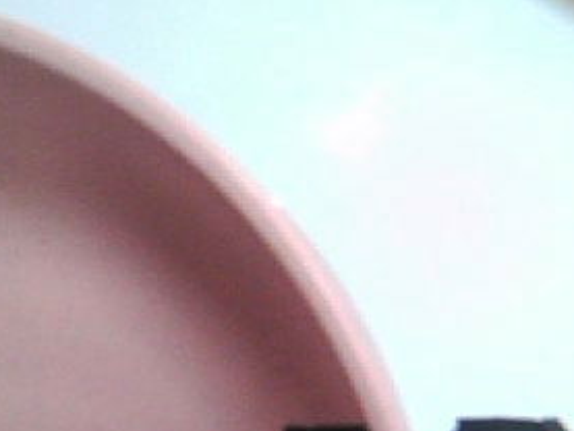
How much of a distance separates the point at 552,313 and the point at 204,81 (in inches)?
8.73

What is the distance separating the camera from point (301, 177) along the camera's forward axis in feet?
1.663

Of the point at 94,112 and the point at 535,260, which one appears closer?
the point at 94,112

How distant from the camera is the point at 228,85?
55.4cm

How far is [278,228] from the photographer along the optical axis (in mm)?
119

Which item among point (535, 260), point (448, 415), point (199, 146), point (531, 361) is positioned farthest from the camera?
point (535, 260)

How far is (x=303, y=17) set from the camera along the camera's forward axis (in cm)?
63.3

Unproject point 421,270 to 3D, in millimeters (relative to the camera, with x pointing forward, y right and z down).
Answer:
(471, 63, 26)

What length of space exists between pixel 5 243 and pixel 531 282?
1.201ft

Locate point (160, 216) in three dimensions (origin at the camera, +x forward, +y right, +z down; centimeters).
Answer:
(13.9, -1.7, 0.0)

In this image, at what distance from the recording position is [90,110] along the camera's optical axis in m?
0.128

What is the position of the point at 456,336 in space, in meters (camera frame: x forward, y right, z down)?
(0.441, 0.074, 0.053)

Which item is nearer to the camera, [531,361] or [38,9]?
[531,361]

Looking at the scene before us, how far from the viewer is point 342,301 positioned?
0.384ft

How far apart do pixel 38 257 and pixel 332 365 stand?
0.048 meters

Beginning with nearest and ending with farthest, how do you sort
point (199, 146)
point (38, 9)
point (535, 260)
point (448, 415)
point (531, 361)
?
point (199, 146) → point (448, 415) → point (531, 361) → point (535, 260) → point (38, 9)

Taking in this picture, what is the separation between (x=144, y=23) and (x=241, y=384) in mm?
461

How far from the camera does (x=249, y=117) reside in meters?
0.537

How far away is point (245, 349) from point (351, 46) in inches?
19.38

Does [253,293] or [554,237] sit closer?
[253,293]

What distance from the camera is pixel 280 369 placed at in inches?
5.54

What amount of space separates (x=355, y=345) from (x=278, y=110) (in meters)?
0.438

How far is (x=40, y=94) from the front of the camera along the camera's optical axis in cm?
12.7
